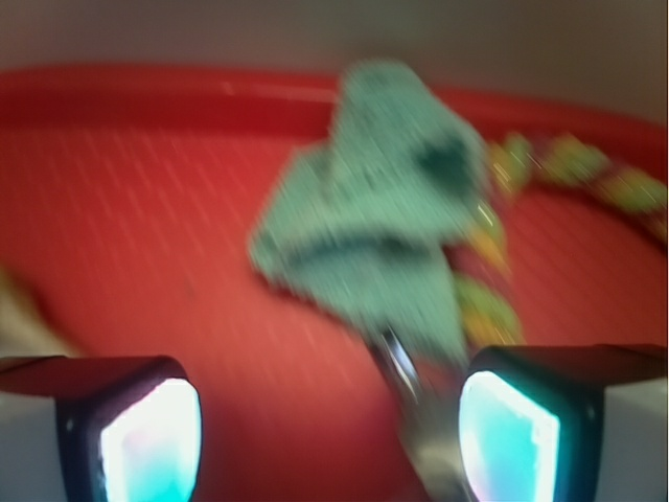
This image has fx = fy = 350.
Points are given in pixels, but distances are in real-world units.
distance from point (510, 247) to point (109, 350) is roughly 137 millimeters
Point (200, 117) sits 123 millimeters from the camera.
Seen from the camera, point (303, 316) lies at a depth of 108 millimeters.
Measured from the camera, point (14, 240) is 110 millimeters away.
